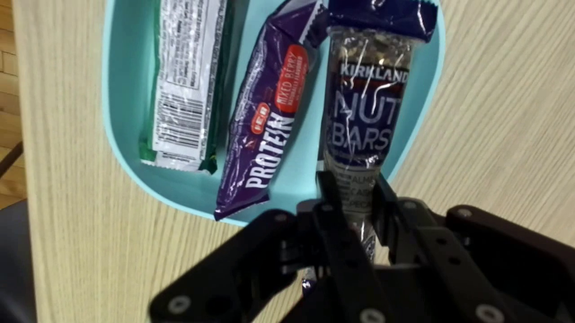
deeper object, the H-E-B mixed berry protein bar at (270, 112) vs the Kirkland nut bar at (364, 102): The H-E-B mixed berry protein bar
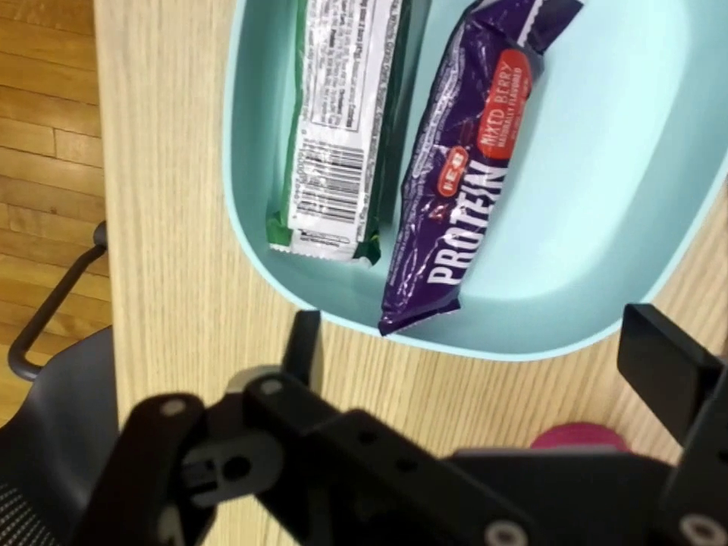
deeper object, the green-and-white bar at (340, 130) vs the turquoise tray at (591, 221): The turquoise tray
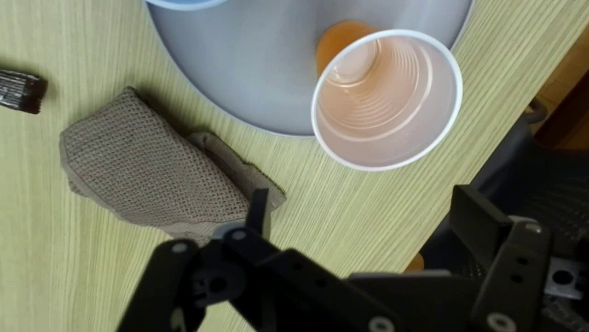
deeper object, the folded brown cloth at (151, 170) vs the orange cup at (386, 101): The folded brown cloth
